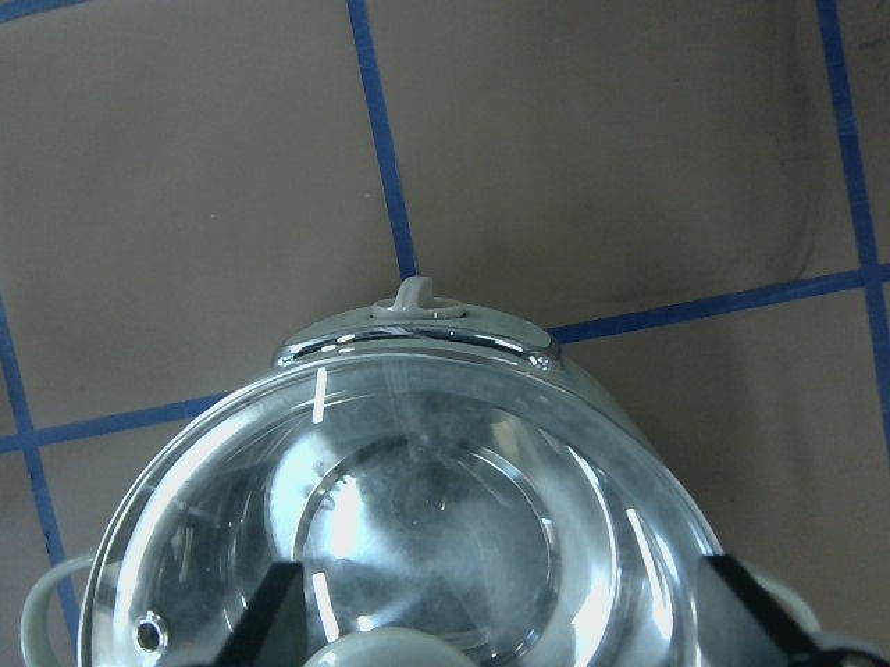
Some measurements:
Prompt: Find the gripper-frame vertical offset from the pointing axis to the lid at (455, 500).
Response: 0.034 metres down

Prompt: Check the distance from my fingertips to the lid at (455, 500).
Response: 0.146 metres

